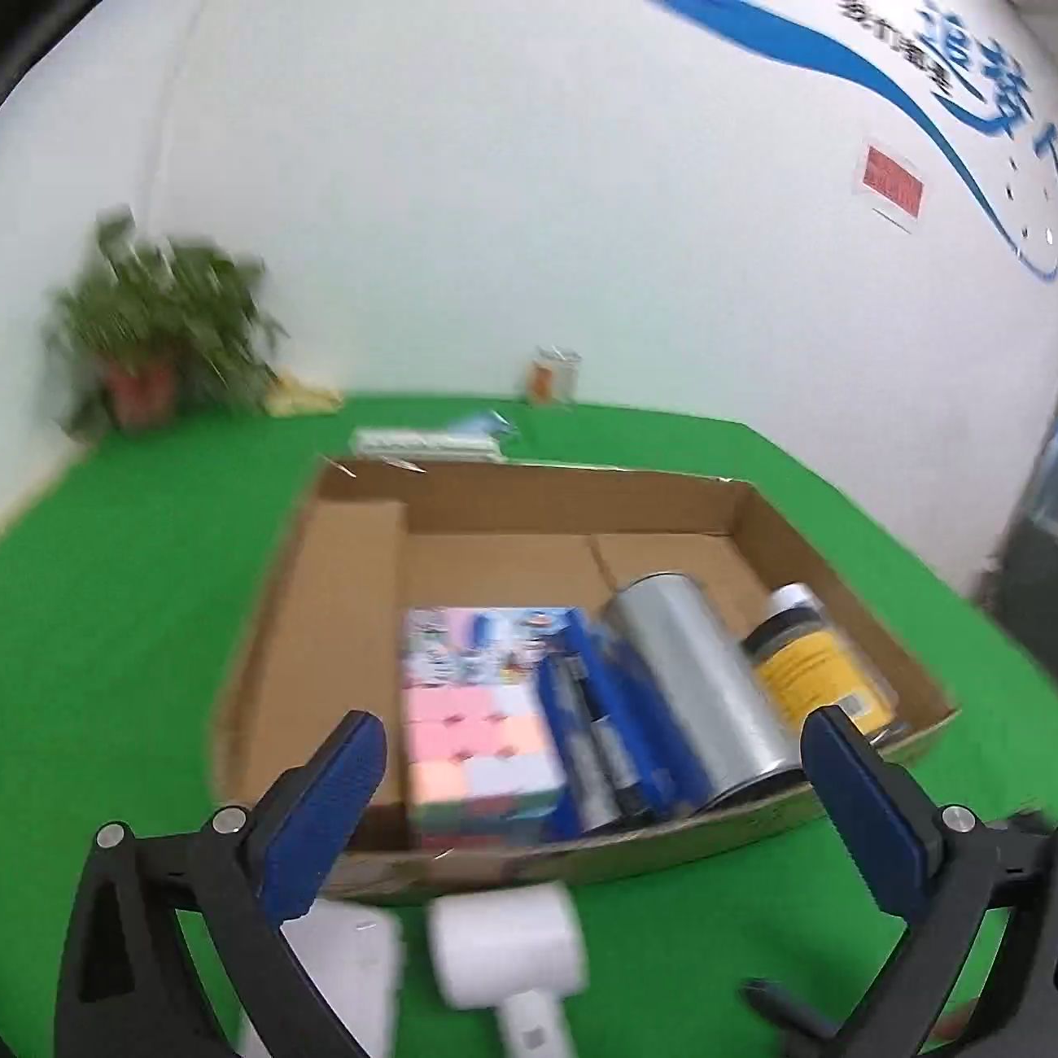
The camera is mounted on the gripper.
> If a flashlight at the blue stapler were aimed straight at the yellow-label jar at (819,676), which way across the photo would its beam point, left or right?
right
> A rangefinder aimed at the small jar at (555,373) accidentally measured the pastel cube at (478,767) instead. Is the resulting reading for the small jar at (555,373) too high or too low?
too low
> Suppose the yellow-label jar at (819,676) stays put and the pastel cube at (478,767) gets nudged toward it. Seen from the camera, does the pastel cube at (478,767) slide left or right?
right
